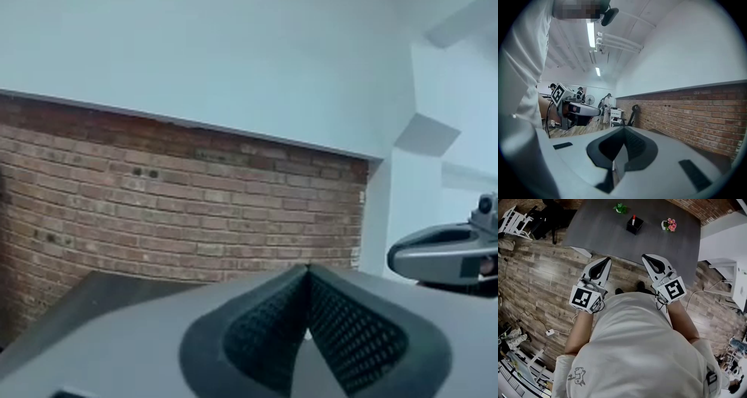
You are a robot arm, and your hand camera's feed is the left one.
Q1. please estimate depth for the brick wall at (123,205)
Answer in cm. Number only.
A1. 95.9

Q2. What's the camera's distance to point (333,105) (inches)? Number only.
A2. 36.3

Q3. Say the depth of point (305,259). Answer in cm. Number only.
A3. 110.0

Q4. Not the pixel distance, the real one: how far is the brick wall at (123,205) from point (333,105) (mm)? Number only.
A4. 1034

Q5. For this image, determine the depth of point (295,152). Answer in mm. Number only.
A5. 1051

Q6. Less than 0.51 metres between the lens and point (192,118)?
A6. No.

